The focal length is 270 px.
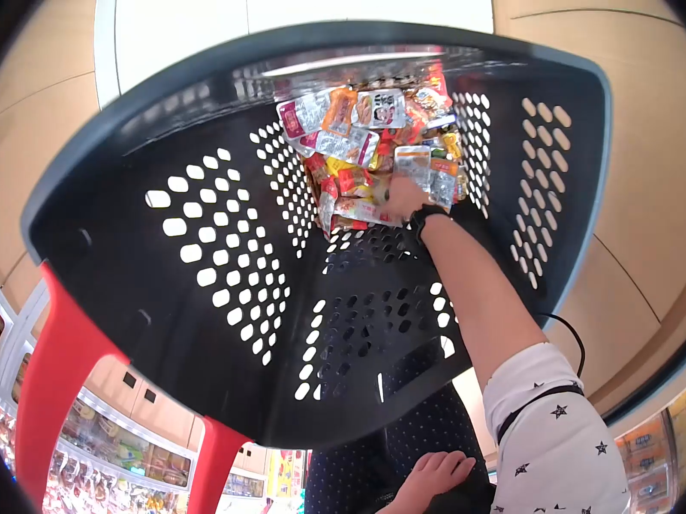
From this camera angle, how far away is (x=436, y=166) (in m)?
0.504

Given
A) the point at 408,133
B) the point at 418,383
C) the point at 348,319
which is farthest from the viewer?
the point at 408,133

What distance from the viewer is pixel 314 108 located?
0.413 metres

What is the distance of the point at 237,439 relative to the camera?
9.52 inches

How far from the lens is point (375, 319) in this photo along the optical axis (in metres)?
0.403

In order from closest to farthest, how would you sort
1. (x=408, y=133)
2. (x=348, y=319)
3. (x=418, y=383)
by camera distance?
(x=418, y=383)
(x=348, y=319)
(x=408, y=133)

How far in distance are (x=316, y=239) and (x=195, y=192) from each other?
1.156ft

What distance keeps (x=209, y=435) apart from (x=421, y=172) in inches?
22.64

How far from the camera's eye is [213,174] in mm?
267

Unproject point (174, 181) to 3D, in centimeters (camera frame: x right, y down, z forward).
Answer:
(-16.7, -7.4, 21.5)

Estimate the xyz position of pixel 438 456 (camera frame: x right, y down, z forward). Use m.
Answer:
(0.123, 0.267, 0.261)

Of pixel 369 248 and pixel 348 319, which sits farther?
pixel 369 248

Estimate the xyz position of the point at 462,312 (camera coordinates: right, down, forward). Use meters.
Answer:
(0.124, 0.058, 0.252)

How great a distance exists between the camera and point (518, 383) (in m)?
0.149

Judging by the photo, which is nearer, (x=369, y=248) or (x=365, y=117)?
(x=365, y=117)

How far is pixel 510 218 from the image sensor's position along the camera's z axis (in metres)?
0.363

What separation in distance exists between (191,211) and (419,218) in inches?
11.59

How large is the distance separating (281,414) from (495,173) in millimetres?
508

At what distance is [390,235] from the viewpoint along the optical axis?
1.837 ft

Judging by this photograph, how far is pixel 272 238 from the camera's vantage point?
392 mm

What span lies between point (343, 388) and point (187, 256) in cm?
26.1

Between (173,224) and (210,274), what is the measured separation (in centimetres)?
6.8
